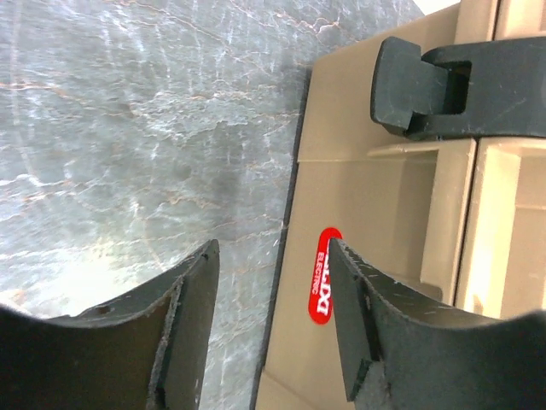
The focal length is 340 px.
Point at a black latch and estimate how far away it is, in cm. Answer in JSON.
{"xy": [476, 89], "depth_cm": 17.4}
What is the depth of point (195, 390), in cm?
10.7
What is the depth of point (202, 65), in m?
0.256
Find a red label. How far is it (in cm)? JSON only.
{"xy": [319, 307], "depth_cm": 27.3}
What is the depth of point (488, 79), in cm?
17.1
